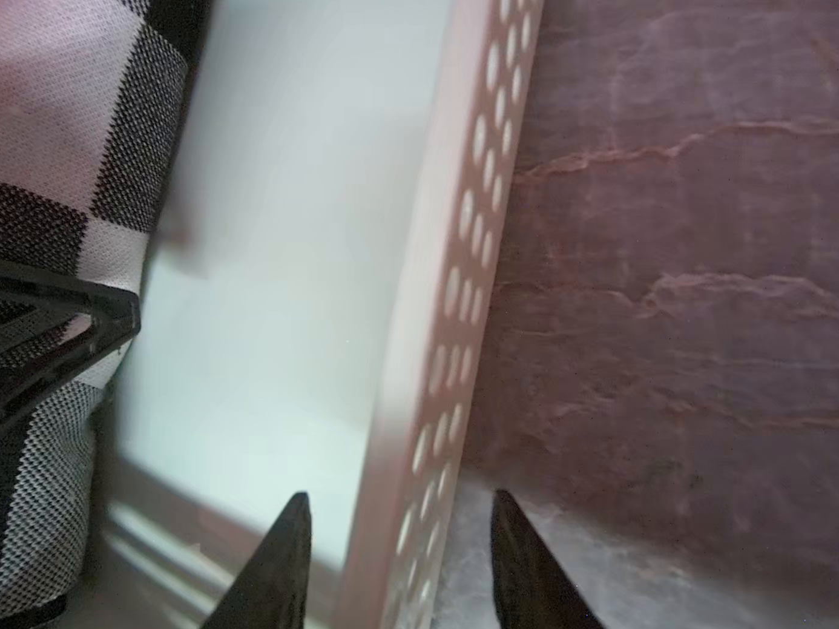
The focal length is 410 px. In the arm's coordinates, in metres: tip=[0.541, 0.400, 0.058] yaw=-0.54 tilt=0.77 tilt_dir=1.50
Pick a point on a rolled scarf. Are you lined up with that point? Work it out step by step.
Rolled scarf: at (10, 89)
Going straight down, the gripper lands at: (399, 521)
Error right in the image ≈ -0.134 m
Error up in the image ≈ 0.121 m
Image right, in the arm's axes = (cos(yaw), sin(yaw)) = (cos(-0.54), sin(-0.54)) = (0.858, -0.514)
Image up, in the arm's axes = (-sin(yaw), cos(yaw)) = (0.514, 0.858)
Move = error right × image right + error up × image up = -0.134 × (0.858, -0.514) + 0.121 × (0.514, 0.858) = (-0.053, 0.173) m
Target = tip + move = (0.541, 0.400) + (-0.053, 0.173) = (0.488, 0.573) m
Length of the move = √((-0.053)² + 0.173²) = 0.181 m
Lined up (within 0.02 m)? 0.181 ≥ 0.02, so no
